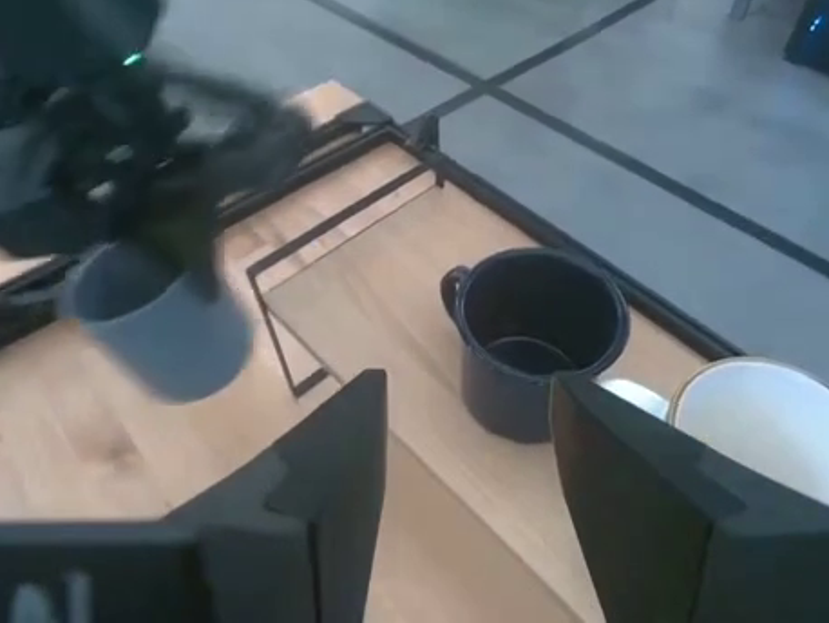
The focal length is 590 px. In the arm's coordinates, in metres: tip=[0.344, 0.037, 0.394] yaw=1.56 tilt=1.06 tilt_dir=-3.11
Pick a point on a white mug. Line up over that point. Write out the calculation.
White mug: at (766, 415)
Going straight down, the gripper lands: below the image
Offset right in the image ≈ 0.135 m
Offset up in the image ≈ 0.076 m
Image right, in the arm's axes = (cos(yaw), sin(yaw)) = (cos(1.56), sin(1.56)) = (0.011, 1.000)
Image up, in the arm's axes = (-sin(yaw), cos(yaw)) = (-1.000, 0.011)
Move = offset right × image right + offset up × image up = 0.135 × (0.011, 1.000) + 0.076 × (-1.000, 0.011) = (-0.075, 0.136) m
New position = tip + move = (0.344, 0.037) + (-0.075, 0.136) = (0.269, 0.173) m
Distance to move = √((-0.075)² + 0.136²) = 0.155 m
Already lined up (within 0.02 m)? 0.155 ≥ 0.02, so no
